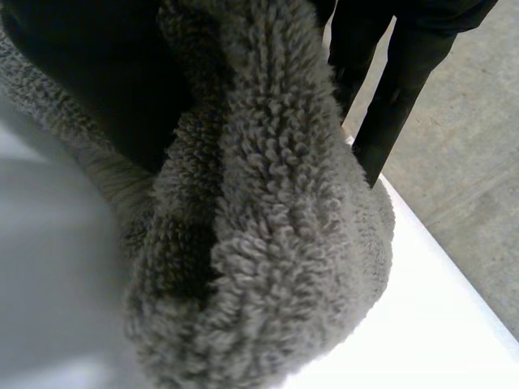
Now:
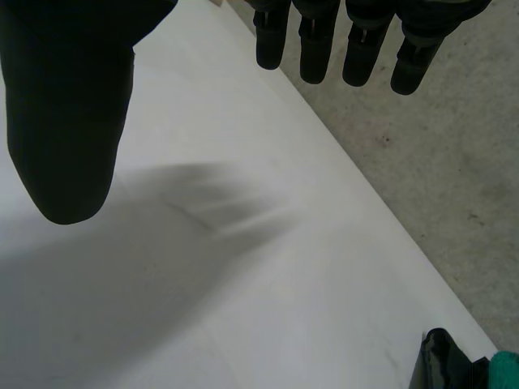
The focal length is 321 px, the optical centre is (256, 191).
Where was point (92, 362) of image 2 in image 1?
out of view
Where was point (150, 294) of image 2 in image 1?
out of view
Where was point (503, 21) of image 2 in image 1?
out of view
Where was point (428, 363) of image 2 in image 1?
out of view
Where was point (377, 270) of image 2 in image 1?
out of view
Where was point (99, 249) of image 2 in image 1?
out of view
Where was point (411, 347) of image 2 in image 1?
out of view
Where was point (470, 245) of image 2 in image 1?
out of view
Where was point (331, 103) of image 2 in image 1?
[471, 250]
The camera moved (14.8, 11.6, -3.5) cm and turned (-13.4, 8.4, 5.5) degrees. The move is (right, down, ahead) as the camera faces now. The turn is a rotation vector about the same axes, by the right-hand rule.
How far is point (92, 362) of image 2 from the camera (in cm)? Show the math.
Match in image 1: out of view, so can't triangulate
Estimated depth: about 12.3 cm
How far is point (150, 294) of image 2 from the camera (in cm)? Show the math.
Match in image 1: out of view, so can't triangulate
Estimated depth: about 15.7 cm
